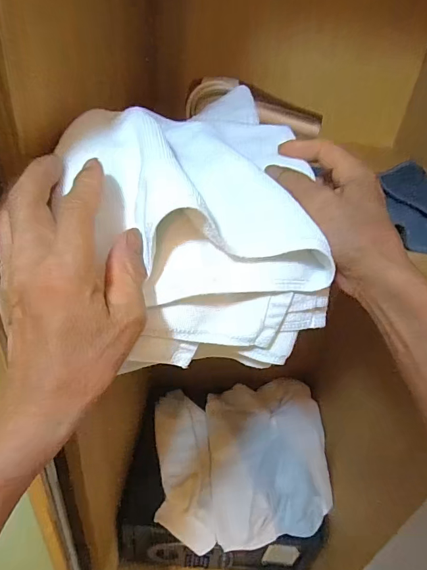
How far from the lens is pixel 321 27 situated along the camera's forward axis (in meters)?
0.608

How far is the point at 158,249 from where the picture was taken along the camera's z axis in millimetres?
242

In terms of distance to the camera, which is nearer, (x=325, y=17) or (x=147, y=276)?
(x=147, y=276)

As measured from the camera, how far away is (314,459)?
77.5cm

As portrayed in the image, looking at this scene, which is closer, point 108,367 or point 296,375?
point 108,367

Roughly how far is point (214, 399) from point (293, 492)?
31.0cm

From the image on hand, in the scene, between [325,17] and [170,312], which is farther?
[325,17]

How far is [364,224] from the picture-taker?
0.247m

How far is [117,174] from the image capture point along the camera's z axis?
252 mm

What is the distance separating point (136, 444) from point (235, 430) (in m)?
0.241

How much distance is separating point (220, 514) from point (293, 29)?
0.910m

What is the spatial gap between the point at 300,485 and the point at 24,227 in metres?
0.757

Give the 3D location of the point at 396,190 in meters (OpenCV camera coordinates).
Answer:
(0.214, -0.111, 0.431)

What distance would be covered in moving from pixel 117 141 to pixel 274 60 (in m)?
0.520

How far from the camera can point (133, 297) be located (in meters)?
0.209

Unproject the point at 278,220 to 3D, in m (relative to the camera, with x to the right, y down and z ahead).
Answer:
(0.044, -0.043, 0.248)

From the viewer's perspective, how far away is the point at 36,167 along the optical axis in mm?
220

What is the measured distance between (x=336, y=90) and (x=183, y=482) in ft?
2.754

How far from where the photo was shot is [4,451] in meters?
0.177

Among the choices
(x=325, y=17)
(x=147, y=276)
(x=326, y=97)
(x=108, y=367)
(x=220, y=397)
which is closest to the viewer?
(x=108, y=367)

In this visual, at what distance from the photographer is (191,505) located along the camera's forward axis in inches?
29.11

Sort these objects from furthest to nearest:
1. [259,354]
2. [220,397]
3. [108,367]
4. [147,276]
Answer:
[220,397] → [259,354] → [147,276] → [108,367]

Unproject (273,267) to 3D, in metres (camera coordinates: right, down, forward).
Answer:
(0.042, -0.012, 0.255)
